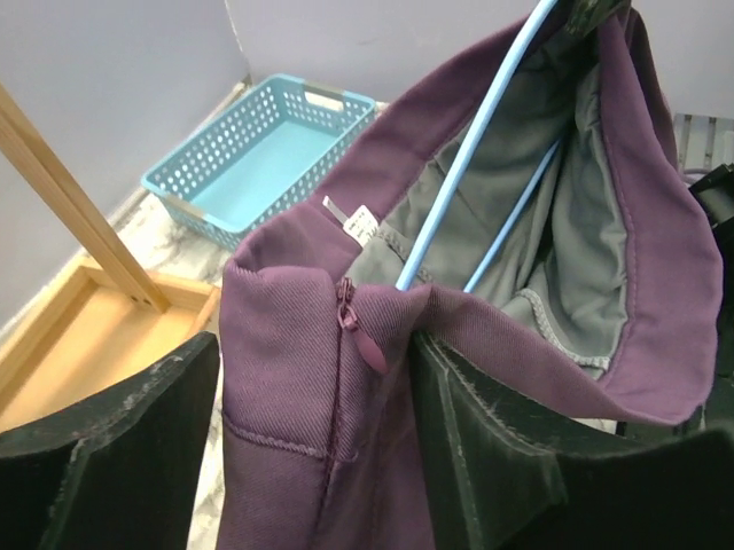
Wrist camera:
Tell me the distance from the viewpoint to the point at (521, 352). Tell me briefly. Looking through the camera, the point at (521, 352) is about 15.3 centimetres away.
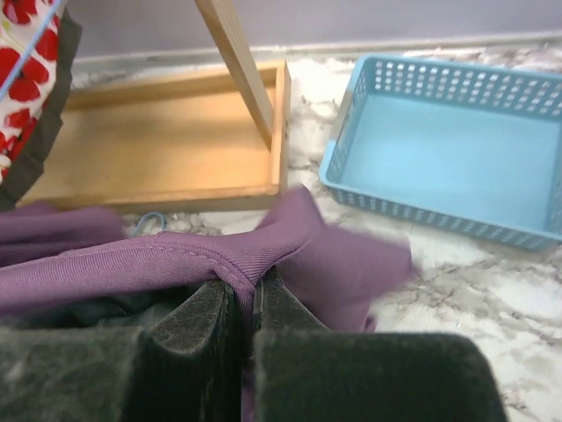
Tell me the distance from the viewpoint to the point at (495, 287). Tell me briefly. Looking through the camera, the point at (495, 287) is about 48.5 centimetres away.
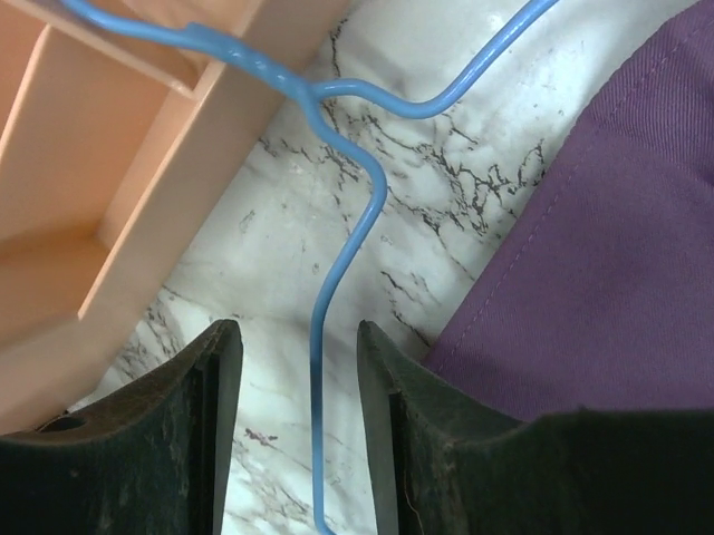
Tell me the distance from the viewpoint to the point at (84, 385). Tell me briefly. Looking through the camera, the point at (84, 385) is about 19.3 centimetres away.
